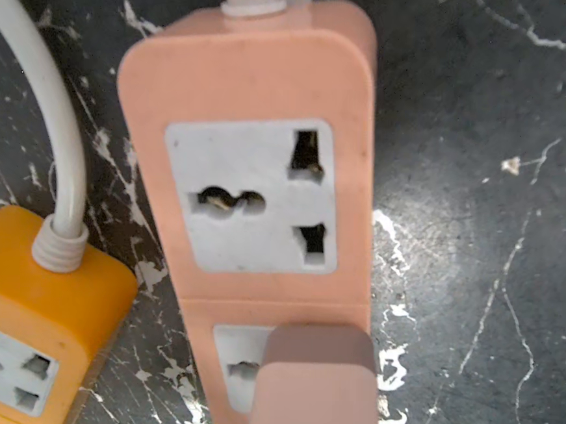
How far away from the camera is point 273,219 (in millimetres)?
95

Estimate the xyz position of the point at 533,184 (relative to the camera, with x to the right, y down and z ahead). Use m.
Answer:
(0.067, -0.007, 0.112)

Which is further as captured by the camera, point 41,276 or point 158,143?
point 41,276

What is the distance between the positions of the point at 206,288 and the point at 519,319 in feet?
0.325

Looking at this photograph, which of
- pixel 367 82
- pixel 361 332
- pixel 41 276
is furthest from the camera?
pixel 41 276

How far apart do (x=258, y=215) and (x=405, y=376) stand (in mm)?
93

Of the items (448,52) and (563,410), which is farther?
(563,410)

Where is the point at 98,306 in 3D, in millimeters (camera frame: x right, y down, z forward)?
(-54, 27, 132)

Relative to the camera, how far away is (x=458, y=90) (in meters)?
0.106

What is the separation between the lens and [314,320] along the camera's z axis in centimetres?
10.6

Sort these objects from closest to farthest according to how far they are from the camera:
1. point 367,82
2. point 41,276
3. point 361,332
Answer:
1. point 367,82
2. point 361,332
3. point 41,276

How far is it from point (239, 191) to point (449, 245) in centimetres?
6.7

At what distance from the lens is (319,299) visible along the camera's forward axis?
102 mm

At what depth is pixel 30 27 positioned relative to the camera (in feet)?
0.364

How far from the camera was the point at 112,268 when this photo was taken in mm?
142

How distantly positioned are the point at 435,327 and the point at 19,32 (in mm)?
137

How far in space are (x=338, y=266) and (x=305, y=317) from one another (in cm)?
1.7

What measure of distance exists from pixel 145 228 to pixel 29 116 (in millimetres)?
41

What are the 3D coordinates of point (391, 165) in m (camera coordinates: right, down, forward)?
(0.029, -0.011, 0.117)

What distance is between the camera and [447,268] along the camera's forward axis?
12.8cm

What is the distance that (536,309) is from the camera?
130 millimetres

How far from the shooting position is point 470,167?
0.113 m
